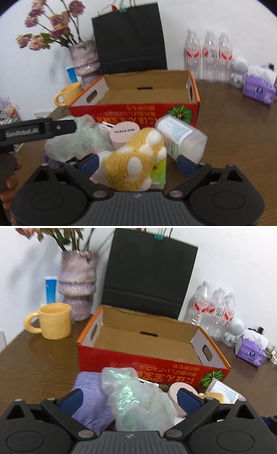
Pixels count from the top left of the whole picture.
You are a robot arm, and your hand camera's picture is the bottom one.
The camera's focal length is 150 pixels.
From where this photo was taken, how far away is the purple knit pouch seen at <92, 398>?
I'd say 18.8cm.
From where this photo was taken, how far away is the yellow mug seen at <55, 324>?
I'd say 35.2cm.
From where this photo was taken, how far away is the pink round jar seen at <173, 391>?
I'd say 23.5cm.
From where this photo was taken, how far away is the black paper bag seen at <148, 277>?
I'd say 42.6cm.
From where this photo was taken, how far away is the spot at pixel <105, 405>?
I'd say 18.8cm.
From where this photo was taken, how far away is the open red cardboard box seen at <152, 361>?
I'd say 27.6cm.
